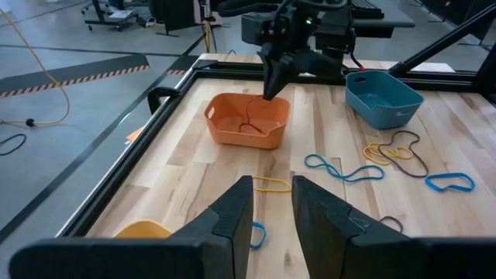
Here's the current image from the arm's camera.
How far is it, along the gripper's heading, from the fingertips to the orange basket at <228, 115> in centimetres? Just the number. 42.6
do i go right to grab the orange basket at <228, 115>? No
